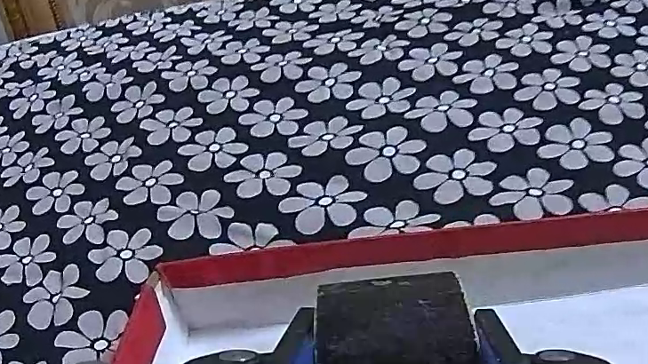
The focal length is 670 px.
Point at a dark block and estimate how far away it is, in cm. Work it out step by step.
Location: (400, 325)
Edge pixels: (315, 333), (469, 318)
Size in pixels = √((469 − 315)² + (333 − 318)²) = 155 px
Real size ≈ 3.2 cm
Depth = focal length × real size ÷ size in pixels = 670 × 3.2 ÷ 155 = 13.8 cm
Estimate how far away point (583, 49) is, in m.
0.40
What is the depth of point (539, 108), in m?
0.35
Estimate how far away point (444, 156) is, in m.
0.32
